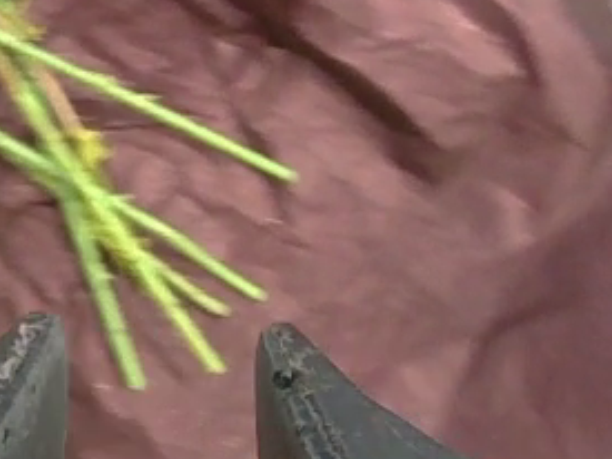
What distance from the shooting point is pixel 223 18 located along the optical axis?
41.4cm

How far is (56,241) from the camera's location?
0.35 metres

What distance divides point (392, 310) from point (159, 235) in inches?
4.30

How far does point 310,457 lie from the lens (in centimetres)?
9.1

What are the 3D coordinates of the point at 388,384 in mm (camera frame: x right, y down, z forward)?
(32, 64, 408)

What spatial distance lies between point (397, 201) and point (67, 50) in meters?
0.16

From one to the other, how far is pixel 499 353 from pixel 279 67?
0.505 feet

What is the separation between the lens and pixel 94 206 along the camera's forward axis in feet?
1.14

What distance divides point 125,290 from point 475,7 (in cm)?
18.7

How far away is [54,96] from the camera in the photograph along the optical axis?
0.35 meters

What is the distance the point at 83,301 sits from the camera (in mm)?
351

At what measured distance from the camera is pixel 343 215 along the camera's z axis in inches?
16.63

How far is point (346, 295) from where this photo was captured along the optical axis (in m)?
0.41

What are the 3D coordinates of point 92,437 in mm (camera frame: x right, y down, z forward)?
(-77, 75, 338)

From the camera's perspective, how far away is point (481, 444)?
41.2 centimetres

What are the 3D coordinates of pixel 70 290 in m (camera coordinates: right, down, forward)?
(-0.088, 0.023, 0.349)
